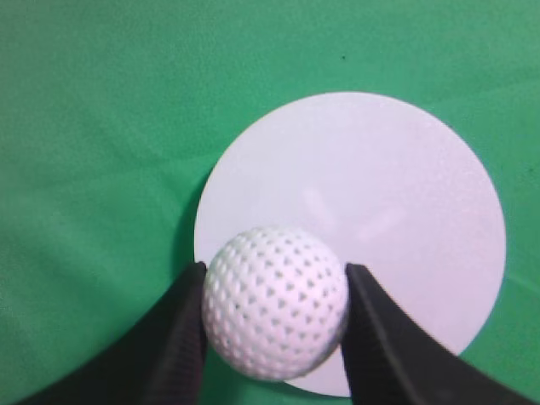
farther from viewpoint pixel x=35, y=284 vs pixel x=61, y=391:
pixel x=35, y=284
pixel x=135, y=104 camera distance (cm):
20
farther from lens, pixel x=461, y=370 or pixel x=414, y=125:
pixel x=414, y=125
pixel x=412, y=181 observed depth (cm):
16
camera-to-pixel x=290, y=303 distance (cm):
9
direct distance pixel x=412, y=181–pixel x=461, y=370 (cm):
10
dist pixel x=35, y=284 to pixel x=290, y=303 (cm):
18
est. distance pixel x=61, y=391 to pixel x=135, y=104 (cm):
16
